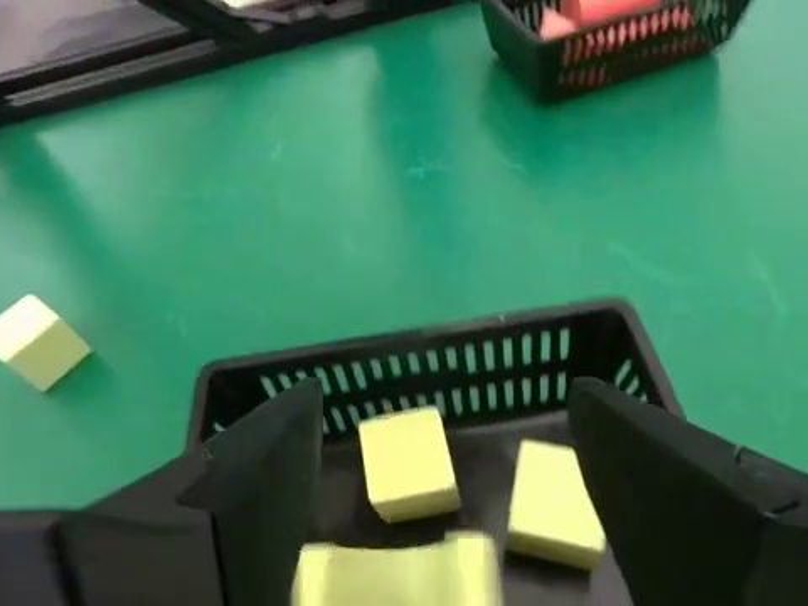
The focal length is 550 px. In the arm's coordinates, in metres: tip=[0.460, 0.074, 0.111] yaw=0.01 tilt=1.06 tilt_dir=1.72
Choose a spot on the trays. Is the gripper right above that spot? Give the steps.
Trays: at (425, 379)
Spot straight below the gripper: (494, 549)
Error right in the picture: about -0.017 m
Error up in the picture: about 0.052 m
Picture right, in the arm's axes = (cos(yaw), sin(yaw)) = (cos(0.01), sin(0.01)) = (1.000, 0.010)
Picture up, in the arm's axes = (-sin(yaw), cos(yaw)) = (-0.010, 1.000)
Move = error right * picture right + error up * picture up = -0.017 * (1.000, 0.010) + 0.052 * (-0.010, 1.000) = (-0.018, 0.052) m
Target = tip + move = (0.460, 0.074) + (-0.018, 0.052) = (0.442, 0.126) m
Distance to move = sqrt((-0.018)^2 + 0.052^2) = 0.055 m
Lined up (within 0.02 m)? 0.055 >= 0.02, so no
